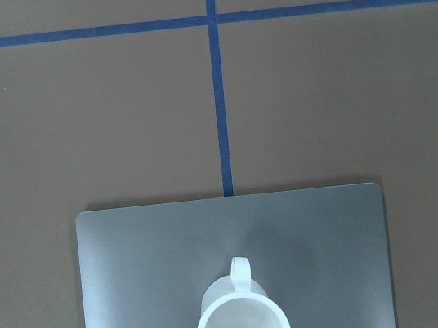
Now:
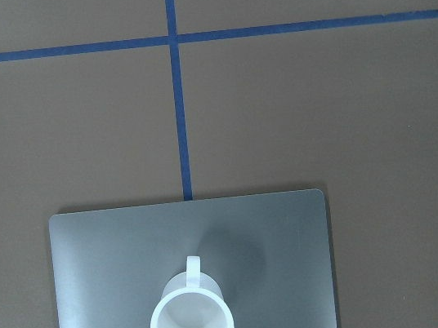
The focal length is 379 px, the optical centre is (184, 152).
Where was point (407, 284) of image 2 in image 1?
out of view
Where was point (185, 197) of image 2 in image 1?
[225, 193]
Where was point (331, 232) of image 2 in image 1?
[388, 231]
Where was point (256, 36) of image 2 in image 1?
[303, 15]
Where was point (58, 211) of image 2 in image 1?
[85, 209]
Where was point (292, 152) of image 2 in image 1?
[345, 143]
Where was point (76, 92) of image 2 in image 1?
[106, 77]
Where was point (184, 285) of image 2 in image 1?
[232, 290]
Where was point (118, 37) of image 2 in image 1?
[151, 18]
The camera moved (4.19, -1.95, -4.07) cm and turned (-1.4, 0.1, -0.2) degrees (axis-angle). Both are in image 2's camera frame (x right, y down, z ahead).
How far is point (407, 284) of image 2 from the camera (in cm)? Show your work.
Same point in image 1: out of view, so can't triangulate
Depth ≈ 43.3 cm
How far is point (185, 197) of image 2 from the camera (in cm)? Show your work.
Same point in image 1: (225, 193)
Lens distortion: small
Without the rotation = (225, 193) rotated by (1.4, -0.1, 0.2) degrees = (224, 184)
Disparity in x = 224 - 185 = 39 px
Pixels from centre = 224 - 184 = 40 px
Depth = (focal length × move right - pixels from centre × move ahead) / disparity = (379 × 4.19 - 40 × (-4.07)) / 39 = (1588.01 - (-162.8)) / 39 = 1750.81 / 39 = 44.9 cm
